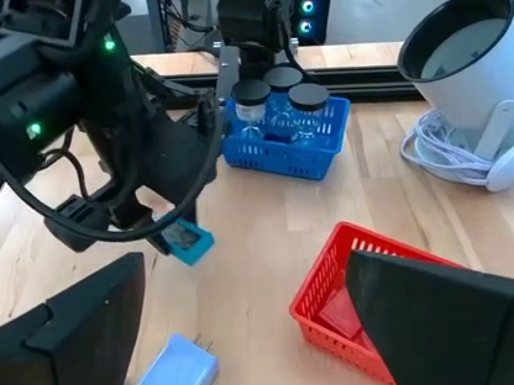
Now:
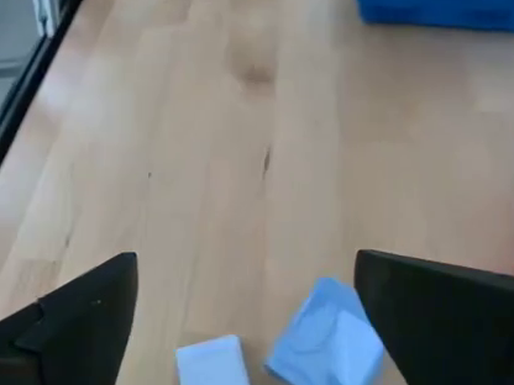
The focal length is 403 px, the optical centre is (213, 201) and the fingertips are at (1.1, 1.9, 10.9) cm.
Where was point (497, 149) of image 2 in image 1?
[294, 256]
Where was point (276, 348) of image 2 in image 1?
[141, 379]
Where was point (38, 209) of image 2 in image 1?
out of view
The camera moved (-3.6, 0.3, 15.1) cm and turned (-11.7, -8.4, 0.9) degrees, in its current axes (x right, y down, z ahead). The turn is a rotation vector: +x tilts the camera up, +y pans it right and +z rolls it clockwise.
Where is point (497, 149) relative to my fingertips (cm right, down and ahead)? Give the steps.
In image 1: (294, 256)
Lens distortion: small
Corrected for the turn = (294, 256) rotated by (11.7, 8.4, -0.9) degrees = (357, 172)
Disparity in x = 357 - 497 = -140 px
Pixels from centre = 357 - 213 = 144 px
Depth = (focal length * move right - pixels from centre * move ahead) / disparity = (403 * (-3.6) - 144 * 15.1) / (-140) = (-1450.8 - 2174.4) / (-140) = -3625.2 / (-140) = 25.9 cm
Right of the camera: about 18.5 cm
Down from the camera: about -3.4 cm
Offset = (right, down, depth) - fingertips = (18.5, -3.4, 25.9) - (1.1, 1.9, 10.9) = (17.4, -5.3, 15.0) cm
Between the fingers? no
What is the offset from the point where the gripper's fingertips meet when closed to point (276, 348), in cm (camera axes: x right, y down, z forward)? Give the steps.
In image 1: (141, 379)
Lens distortion: small
Corrected for the turn = (141, 379) rotated by (11.7, 8.4, -0.9) degrees = (206, 286)
Disparity in x = 206 - 276 = -70 px
Pixels from centre = 206 - 213 = -7 px
Depth = (focal length * move right - pixels from centre * move ahead) / disparity = (403 * (-3.6) - (-7) * 15.1) / (-70) = (-1450.8 - (-105.7)) / (-70) = -1345.1 / (-70) = 19.2 cm
Right of the camera = (x - centre x) * depth / focal length = (276 - 213) * 19.2 / 403 = 3.0 cm
Down from the camera = (y - centre y) * depth / focal length = (348 - 201) * 19.2 / 403 = 7.0 cm
Offset = (right, down, depth) - fingertips = (3.0, 7.0, 19.2) - (1.1, 1.9, 10.9) = (1.9, 5.1, 8.3) cm
Between the fingers? no
